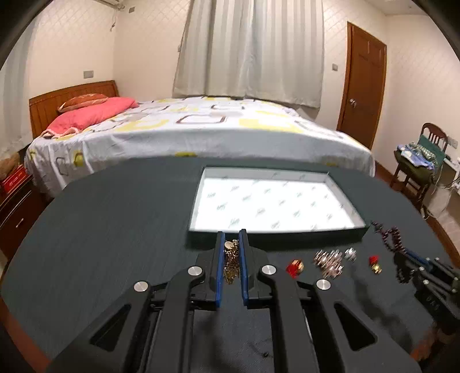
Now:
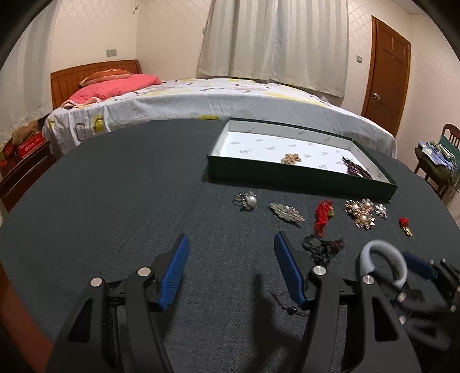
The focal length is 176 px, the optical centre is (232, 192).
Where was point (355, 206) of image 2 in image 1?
[324, 258]
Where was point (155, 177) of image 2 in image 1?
[142, 244]
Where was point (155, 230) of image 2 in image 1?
hidden
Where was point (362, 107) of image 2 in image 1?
[339, 115]
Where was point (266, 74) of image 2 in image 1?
[241, 90]
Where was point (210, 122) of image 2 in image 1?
[187, 163]
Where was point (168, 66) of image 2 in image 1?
[145, 86]
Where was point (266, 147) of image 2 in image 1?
[242, 197]
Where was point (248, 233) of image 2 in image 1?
[228, 298]
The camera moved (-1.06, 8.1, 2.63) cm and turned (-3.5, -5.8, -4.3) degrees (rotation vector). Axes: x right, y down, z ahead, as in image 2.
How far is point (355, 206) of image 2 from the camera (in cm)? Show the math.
Same point in image 1: (324, 258)
Lens distortion: too large to triangulate
Depth by eye ≈ 19.4 cm
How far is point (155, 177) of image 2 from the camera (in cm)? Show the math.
Same point in image 1: (142, 244)
Lens distortion: too large to triangulate
Depth by eye ≈ 24.4 cm
